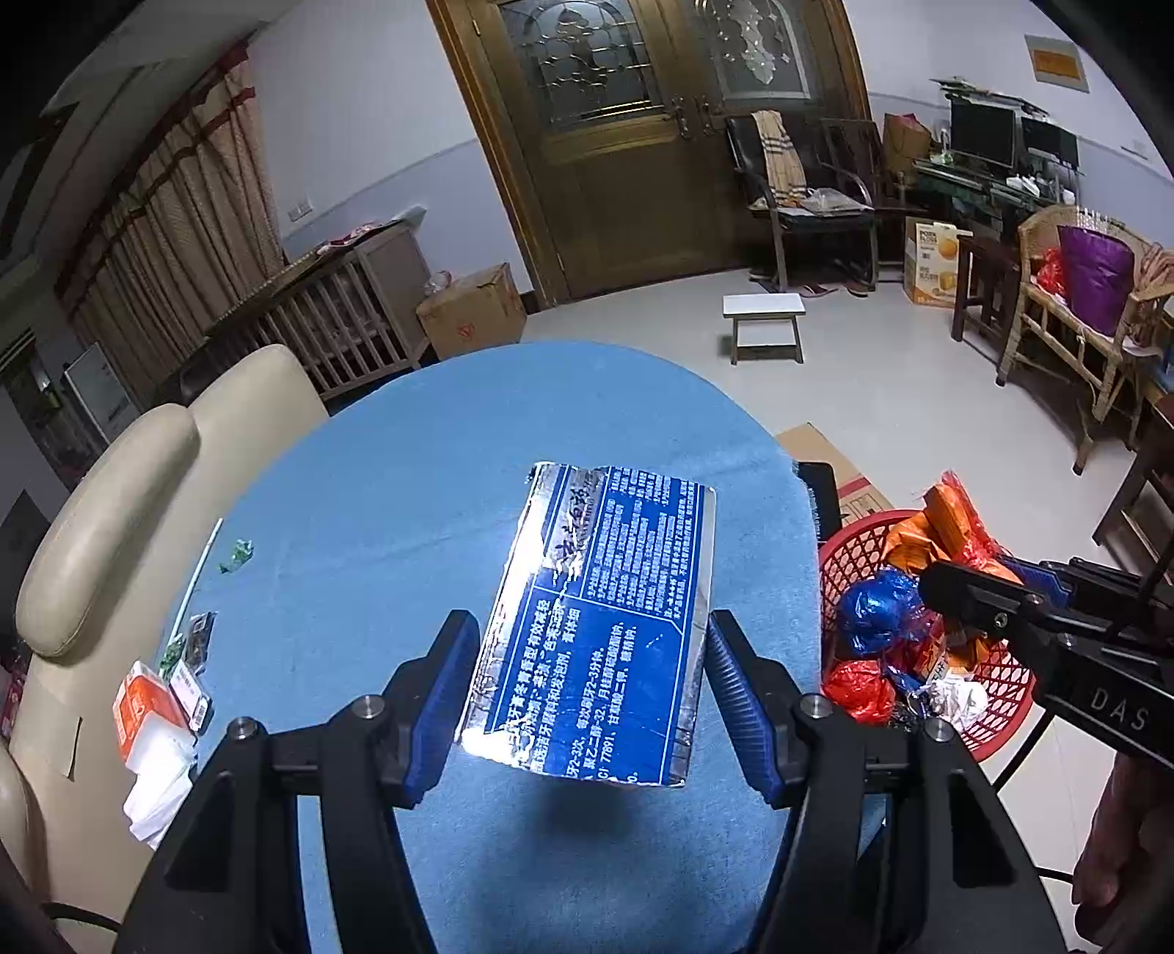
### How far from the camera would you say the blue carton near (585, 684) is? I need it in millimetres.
99 millimetres.

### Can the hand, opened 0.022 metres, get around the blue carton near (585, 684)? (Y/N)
N.

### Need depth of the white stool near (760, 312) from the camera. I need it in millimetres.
1378 millimetres.

